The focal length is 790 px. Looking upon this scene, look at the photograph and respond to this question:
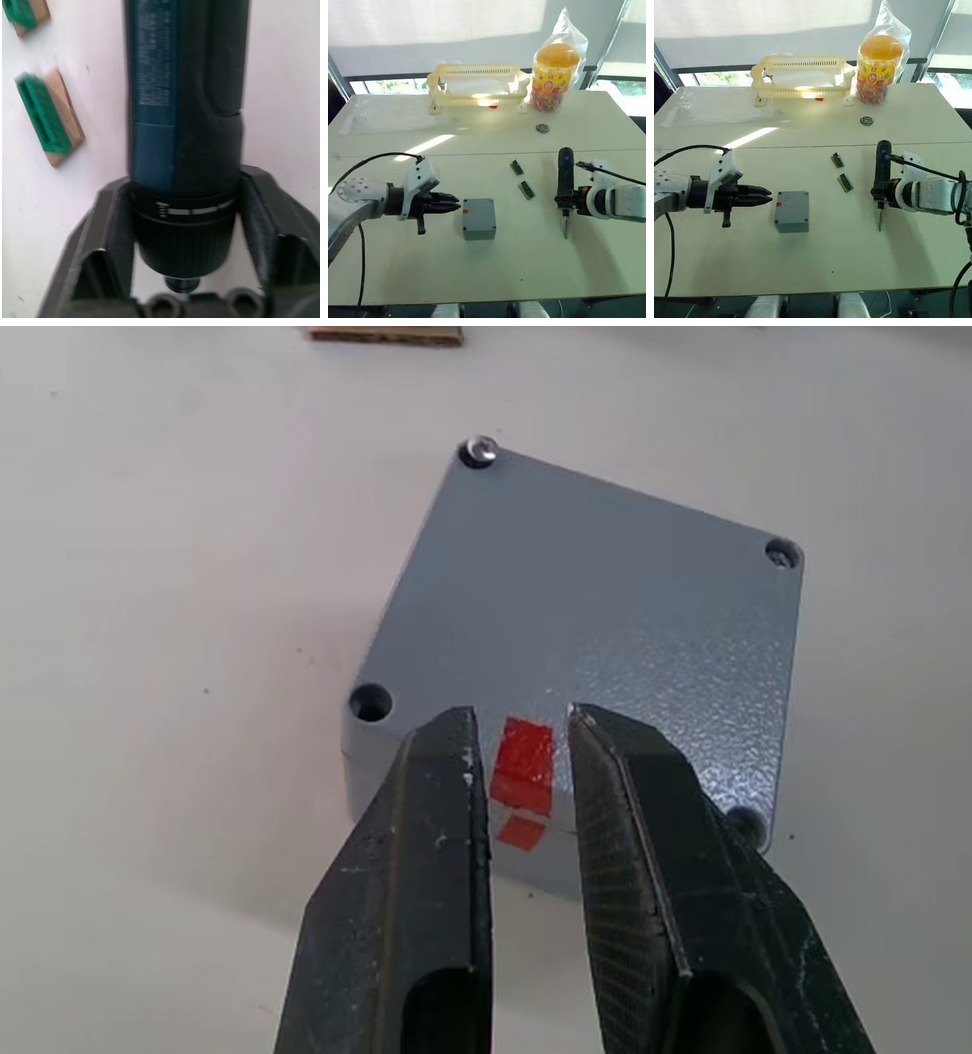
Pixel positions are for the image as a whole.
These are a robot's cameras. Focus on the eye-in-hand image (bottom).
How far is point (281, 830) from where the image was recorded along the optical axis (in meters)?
0.17

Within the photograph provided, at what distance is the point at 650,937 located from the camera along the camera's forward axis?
64 millimetres

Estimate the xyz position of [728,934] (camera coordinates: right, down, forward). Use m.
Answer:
(0.019, 0.019, 0.063)

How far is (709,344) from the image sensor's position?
28.3 centimetres

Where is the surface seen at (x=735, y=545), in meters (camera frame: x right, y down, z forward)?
(0.051, -0.030, 0.162)

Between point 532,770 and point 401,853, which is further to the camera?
point 532,770

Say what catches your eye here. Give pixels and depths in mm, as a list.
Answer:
- lid (610, 620): 152 mm

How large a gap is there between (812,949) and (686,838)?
0.043 ft

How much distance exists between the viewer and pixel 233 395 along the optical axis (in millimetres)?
239

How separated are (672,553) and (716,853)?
10.1 centimetres

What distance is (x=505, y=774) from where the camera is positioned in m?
0.13

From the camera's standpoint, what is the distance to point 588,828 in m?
0.09

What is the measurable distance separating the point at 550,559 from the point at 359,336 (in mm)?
143

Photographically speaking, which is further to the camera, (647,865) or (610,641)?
(610,641)

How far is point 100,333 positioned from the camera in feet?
0.79

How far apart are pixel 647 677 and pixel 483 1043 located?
9.6 centimetres

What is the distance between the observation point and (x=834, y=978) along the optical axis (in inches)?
2.49

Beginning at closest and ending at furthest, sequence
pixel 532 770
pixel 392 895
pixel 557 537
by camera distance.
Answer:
pixel 392 895, pixel 532 770, pixel 557 537
